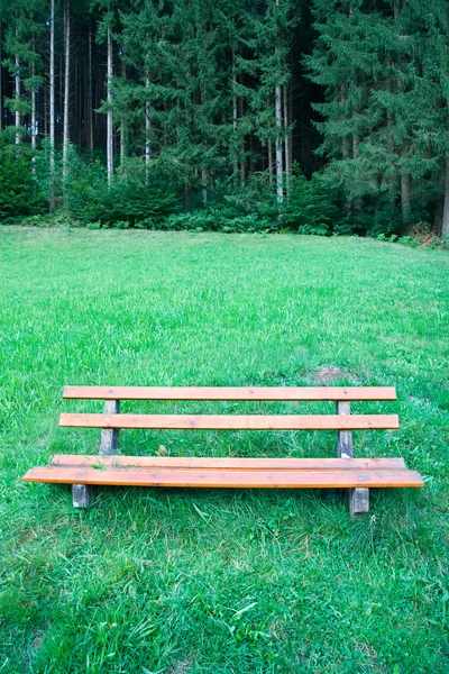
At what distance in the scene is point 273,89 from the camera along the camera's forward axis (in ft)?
80.0

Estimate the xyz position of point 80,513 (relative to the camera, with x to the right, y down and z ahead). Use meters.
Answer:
(-0.83, 1.02, 2.74)

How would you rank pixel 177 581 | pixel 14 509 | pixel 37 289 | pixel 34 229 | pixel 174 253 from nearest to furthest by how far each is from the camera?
pixel 177 581
pixel 14 509
pixel 37 289
pixel 174 253
pixel 34 229

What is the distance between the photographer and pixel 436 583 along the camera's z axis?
7.63 ft

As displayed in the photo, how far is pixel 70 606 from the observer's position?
2160 millimetres

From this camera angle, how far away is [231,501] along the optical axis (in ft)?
9.23

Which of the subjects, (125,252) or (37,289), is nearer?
(37,289)

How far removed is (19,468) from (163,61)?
26321mm

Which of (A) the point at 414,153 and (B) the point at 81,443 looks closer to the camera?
(B) the point at 81,443

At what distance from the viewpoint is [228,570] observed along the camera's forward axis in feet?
7.77

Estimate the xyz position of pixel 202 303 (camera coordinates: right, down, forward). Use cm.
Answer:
(-35, -53, 761)

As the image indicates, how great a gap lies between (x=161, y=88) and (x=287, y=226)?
379 inches

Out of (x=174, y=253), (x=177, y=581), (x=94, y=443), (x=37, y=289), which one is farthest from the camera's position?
(x=174, y=253)

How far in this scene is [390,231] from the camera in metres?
21.6

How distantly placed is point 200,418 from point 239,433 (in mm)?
569

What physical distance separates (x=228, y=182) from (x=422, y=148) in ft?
32.3

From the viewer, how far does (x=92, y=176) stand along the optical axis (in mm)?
24766

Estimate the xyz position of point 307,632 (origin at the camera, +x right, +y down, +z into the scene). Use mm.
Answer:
(363, 1301, 2080)

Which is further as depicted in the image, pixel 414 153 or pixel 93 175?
pixel 93 175

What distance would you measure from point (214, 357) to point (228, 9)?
1052 inches

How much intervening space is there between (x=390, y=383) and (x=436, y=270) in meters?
8.88

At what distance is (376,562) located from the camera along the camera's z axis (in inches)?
96.1

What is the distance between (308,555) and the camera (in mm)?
2477
